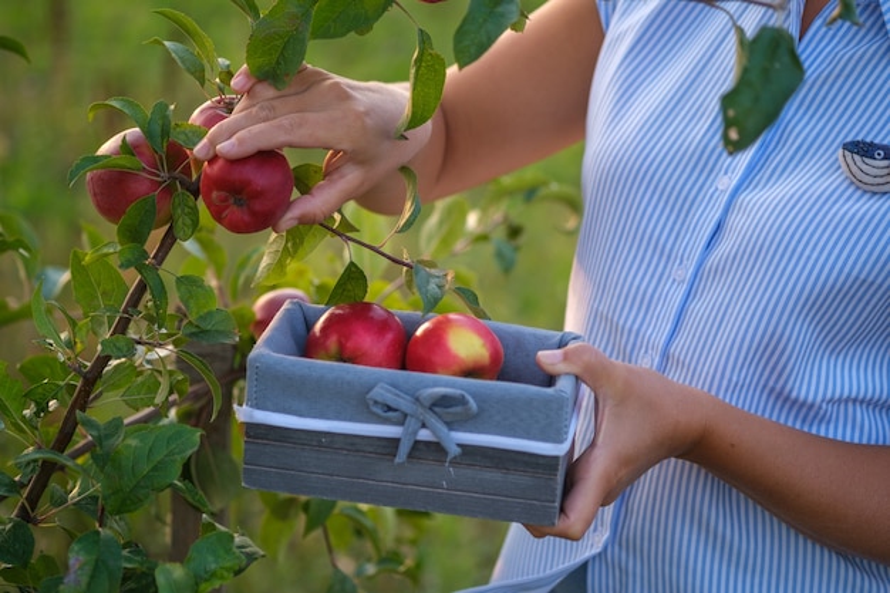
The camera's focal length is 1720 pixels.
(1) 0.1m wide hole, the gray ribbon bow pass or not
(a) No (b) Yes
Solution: b
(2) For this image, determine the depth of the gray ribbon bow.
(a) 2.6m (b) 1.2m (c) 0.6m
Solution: b
